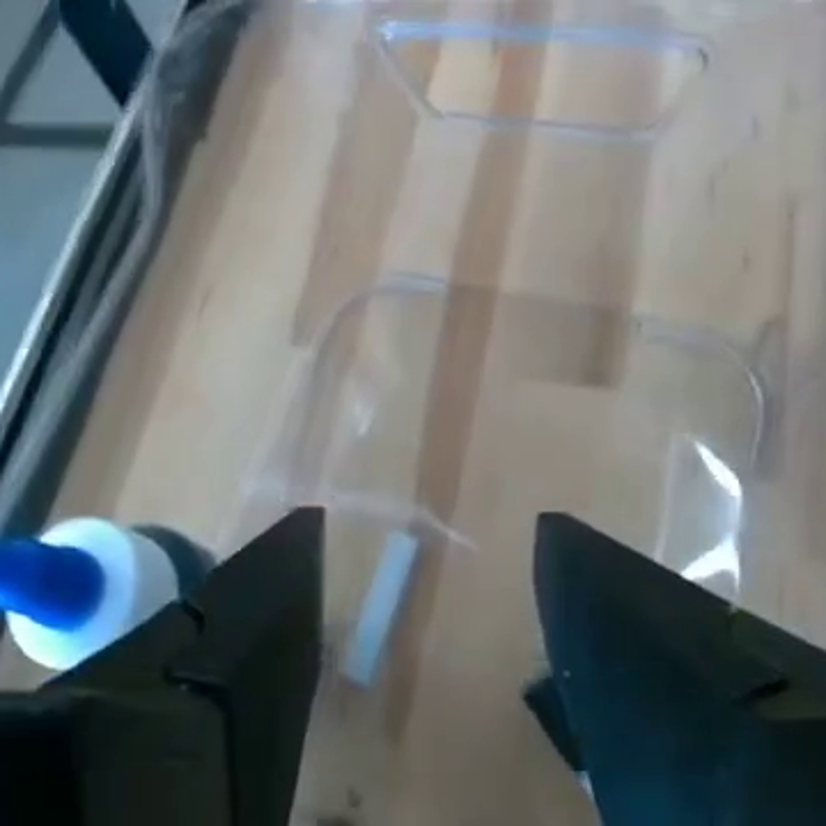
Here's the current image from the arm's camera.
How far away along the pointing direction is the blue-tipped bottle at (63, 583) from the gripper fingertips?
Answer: 0.8 centimetres.
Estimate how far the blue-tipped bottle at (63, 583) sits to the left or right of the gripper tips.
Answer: 6.2 centimetres left.
